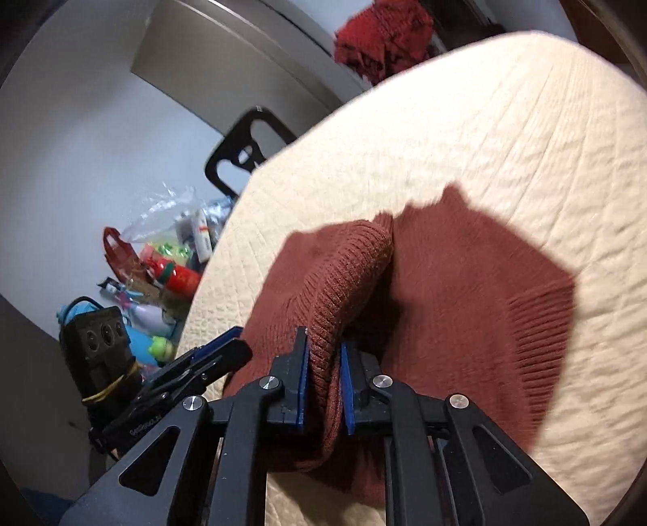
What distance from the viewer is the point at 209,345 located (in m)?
0.201

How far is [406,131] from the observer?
0.877 feet

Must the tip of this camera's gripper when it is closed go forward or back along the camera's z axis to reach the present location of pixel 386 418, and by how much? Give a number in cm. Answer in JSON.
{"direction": "back", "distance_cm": 6.4}

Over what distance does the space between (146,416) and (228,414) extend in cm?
11.7

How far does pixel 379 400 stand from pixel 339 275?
62 millimetres

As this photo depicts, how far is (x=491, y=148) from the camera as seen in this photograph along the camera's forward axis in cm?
16.0

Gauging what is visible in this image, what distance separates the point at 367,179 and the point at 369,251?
7.25 inches

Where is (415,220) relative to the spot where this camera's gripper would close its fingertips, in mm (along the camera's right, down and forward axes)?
(70, -75, 45)

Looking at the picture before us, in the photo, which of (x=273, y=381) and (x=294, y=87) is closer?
(x=273, y=381)

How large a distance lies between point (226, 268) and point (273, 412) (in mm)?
453

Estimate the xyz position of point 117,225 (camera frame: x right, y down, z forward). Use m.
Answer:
(-0.838, -0.190, 0.756)

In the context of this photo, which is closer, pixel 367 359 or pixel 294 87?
pixel 367 359

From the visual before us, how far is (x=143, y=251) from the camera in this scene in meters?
0.732

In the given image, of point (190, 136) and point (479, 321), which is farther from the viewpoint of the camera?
point (190, 136)

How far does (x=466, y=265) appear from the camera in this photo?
0.414ft

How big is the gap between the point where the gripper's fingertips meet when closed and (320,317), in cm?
2.4

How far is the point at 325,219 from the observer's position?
0.980 ft

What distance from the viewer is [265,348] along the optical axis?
0.527 ft

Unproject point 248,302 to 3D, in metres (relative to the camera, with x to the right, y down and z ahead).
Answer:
(-0.102, 0.042, 0.339)

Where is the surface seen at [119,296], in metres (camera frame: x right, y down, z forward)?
(-0.650, 0.080, 0.605)

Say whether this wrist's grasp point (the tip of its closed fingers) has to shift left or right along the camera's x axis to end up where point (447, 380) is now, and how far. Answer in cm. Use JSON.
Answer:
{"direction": "right", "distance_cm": 6.4}

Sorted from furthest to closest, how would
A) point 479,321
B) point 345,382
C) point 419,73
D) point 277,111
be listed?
1. point 277,111
2. point 419,73
3. point 479,321
4. point 345,382

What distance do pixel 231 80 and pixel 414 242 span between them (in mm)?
1226

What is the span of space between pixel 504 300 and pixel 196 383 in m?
0.200

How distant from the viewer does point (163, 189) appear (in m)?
0.582

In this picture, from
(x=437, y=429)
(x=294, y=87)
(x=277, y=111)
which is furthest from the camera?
(x=277, y=111)

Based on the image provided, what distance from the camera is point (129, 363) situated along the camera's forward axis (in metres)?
0.170
